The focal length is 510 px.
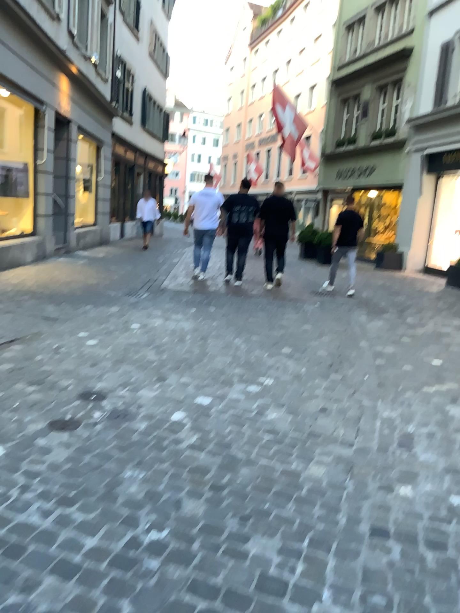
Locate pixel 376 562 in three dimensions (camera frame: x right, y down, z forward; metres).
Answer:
(0.54, 0.96, 1.87)

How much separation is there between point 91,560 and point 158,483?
0.56m

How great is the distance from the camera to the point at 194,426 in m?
2.90

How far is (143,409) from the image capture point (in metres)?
3.06

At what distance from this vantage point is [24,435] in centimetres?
258

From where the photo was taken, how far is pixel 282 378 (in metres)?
3.95

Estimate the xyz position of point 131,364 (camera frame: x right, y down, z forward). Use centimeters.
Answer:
(-75, 49, 392)

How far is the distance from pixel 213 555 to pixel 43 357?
8.36ft

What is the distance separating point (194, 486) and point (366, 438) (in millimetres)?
1170

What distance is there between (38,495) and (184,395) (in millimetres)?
1392

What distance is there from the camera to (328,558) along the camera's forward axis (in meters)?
1.87

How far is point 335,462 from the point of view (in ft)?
8.66

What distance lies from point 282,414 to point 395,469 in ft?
2.66

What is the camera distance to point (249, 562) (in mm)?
1794

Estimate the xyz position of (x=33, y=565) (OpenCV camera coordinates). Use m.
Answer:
(-0.65, 0.88, 1.69)

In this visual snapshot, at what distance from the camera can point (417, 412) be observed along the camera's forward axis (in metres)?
3.42

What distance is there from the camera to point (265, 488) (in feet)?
7.61
